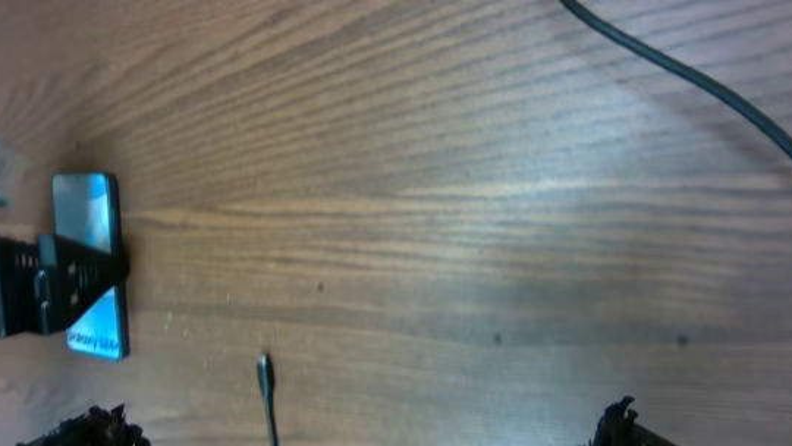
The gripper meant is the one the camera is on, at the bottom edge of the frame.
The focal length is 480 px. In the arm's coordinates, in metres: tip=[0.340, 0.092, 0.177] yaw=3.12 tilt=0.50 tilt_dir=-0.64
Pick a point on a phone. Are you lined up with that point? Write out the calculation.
Phone: at (84, 191)
Going straight down, the gripper lands at: (502, 280)
Error right in the picture ≈ -0.334 m
Error up in the picture ≈ 0.048 m
Picture right, in the arm's axes = (cos(yaw), sin(yaw)) = (cos(3.12), sin(3.12)) = (-1.000, 0.022)
Picture up, in the arm's axes = (-sin(yaw), cos(yaw)) = (-0.022, -1.000)
Move = error right * picture right + error up * picture up = -0.334 * (-1.000, 0.022) + 0.048 * (-0.022, -1.000) = (0.333, -0.055) m
New position = tip + move = (0.340, 0.092) + (0.333, -0.055) = (0.673, 0.037) m
Distance to move = sqrt(0.333^2 + (-0.055)^2) = 0.338 m
Lined up (within 0.02 m)? 0.338 >= 0.02, so no
